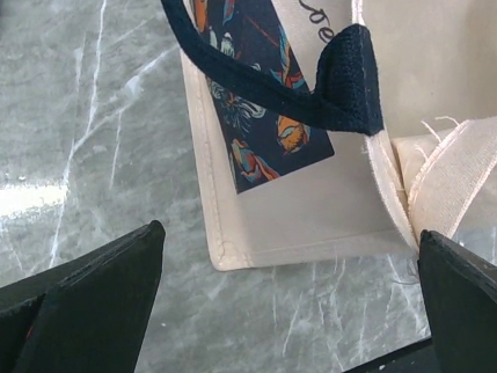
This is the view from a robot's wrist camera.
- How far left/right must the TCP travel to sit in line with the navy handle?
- To be in line with the navy handle, the fingertips should slide 2 cm right.
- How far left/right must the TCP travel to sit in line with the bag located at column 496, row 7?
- To be in line with the bag located at column 496, row 7, the fingertips should slide 11 cm right.
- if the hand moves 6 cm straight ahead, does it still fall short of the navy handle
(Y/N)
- N
